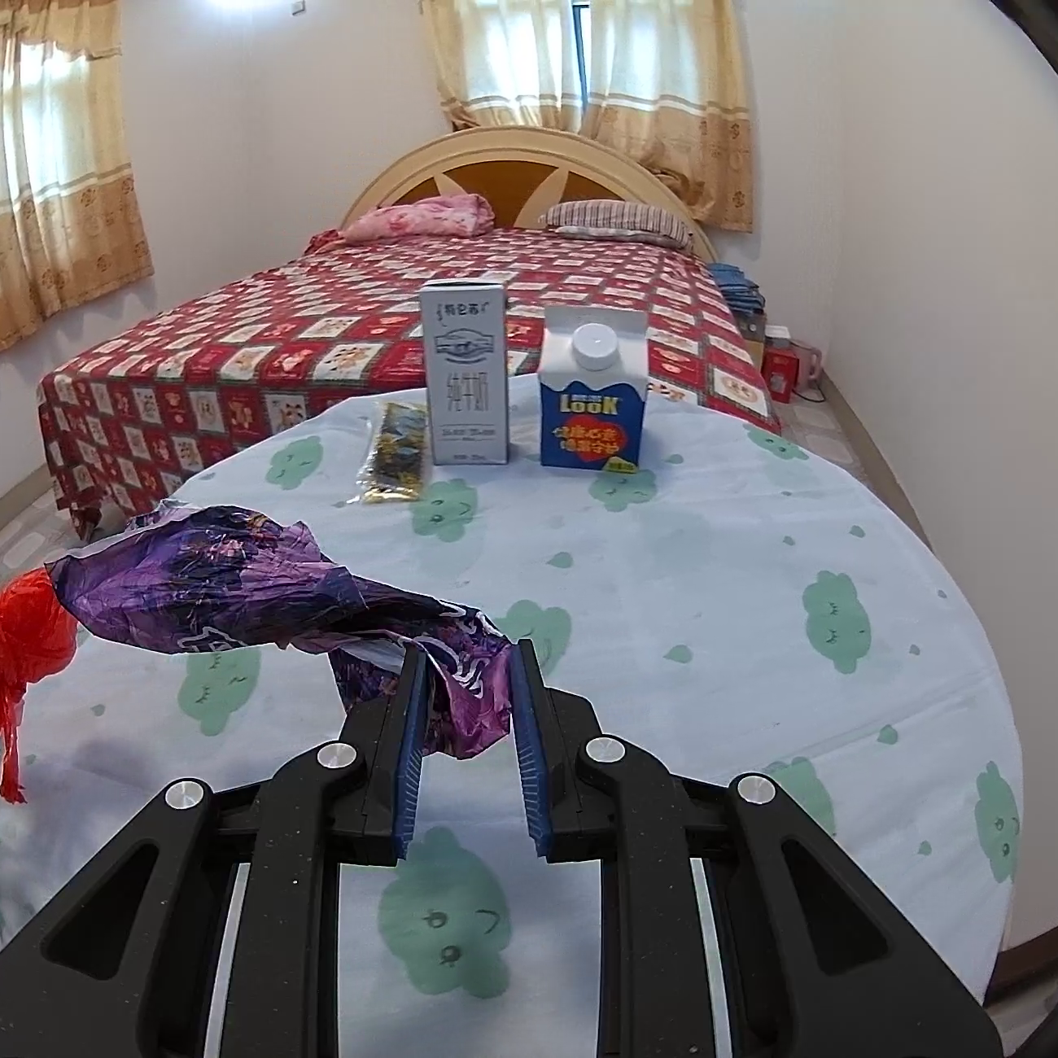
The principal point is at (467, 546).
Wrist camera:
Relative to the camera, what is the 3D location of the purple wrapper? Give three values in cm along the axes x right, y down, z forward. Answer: (-7.5, 1.2, 12.5)
